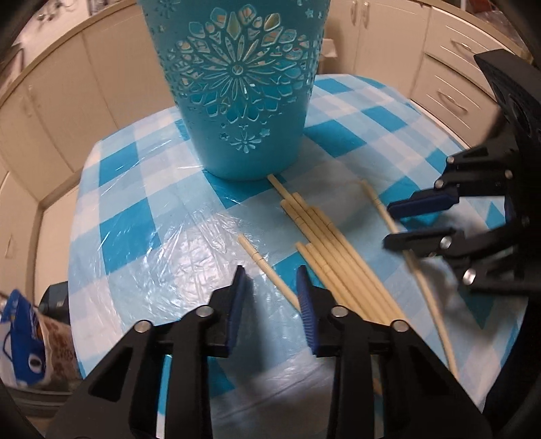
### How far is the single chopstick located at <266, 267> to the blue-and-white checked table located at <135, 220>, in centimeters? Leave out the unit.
11.9

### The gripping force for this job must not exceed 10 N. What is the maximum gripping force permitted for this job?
The maximum permitted gripping force is 10 N.

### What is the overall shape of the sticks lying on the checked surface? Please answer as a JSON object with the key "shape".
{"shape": "long, thin and straight"}

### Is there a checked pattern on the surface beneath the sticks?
Yes, there is.

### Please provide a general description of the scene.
Several thin, light-coloured sticks lie on a blue-and-white checked surface, near a tall teal container with a cut-out floral pattern. Black gripper fingers extend into view from the bottom, and another black gripper at the right is close to one of the sticks. Pale cabinets or drawers are visible in the background.

